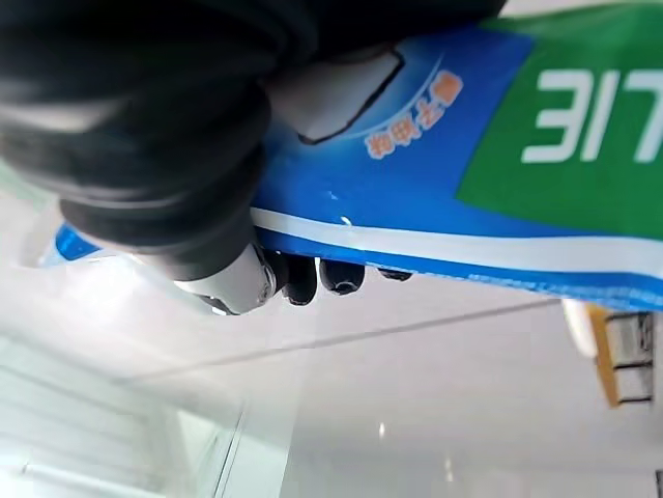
(1) How far away does the spot at pixel x=307, y=268 sit from the point where this was shot in meters? Number only.
Solution: 0.147
(2) distance camera the spot at pixel x=268, y=157
I need it in meters. Number only.
Solution: 0.096
(3) Which one is closer up, the spot at pixel x=306, y=252 or the spot at pixel x=461, y=43?
Solution: spot at pixel x=461, y=43
(4) Tell me how far into the scene the spot at pixel x=190, y=218 sits, measured from the camera. I need it in meters. Number only.
Solution: 0.074
(5) How far does the spot at pixel x=461, y=43 sit from the spot at pixel x=190, y=218 in meters? Number only.
Solution: 0.072
(6) Is the camera closer to the spot at pixel x=381, y=258 than to the spot at pixel x=585, y=192?
Solution: No.
(7) How far do you reckon the spot at pixel x=307, y=268 is from the spot at pixel x=306, y=252 in meters? Number only.
Solution: 0.037
